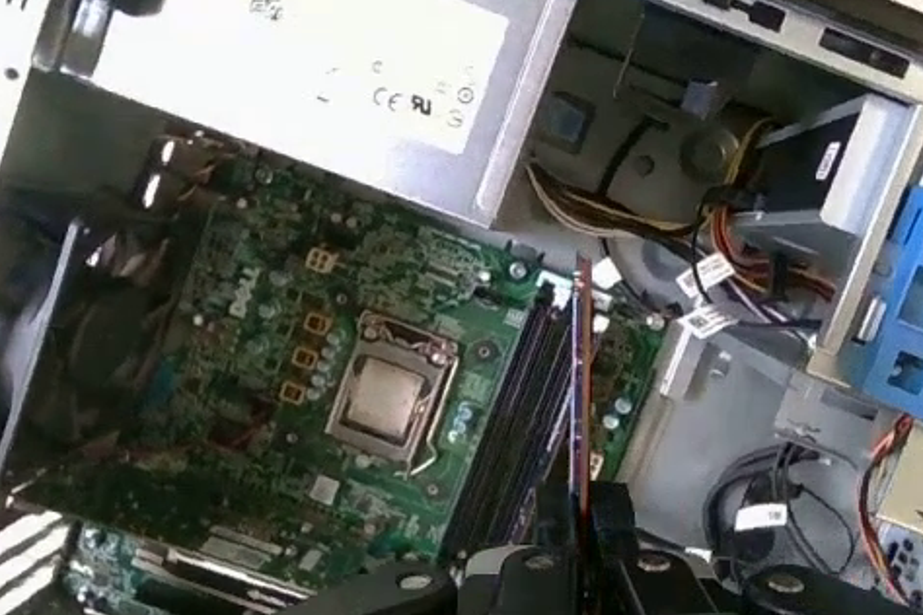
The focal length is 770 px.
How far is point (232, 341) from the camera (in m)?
0.383
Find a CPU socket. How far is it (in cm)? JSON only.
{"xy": [392, 392], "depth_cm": 37.9}
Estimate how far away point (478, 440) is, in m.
0.387
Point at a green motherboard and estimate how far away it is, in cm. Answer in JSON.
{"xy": [296, 448], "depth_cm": 38.8}
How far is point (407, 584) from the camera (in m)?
0.113
